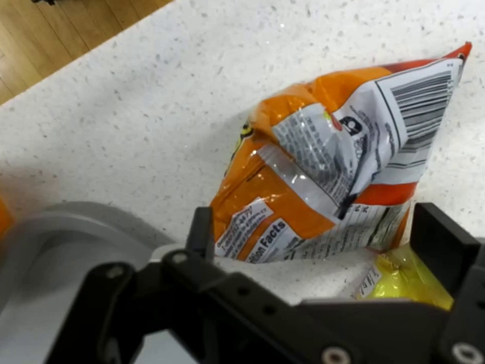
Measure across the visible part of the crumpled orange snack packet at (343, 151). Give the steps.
Real size ≈ 9.0 cm
Endpoints: (326, 74), (365, 247)
Size in pixels = √((365 − 326)² + (247 − 74)²) = 177 px
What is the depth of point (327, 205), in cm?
15.3
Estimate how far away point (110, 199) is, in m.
0.22
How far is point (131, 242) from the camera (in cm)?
21.1
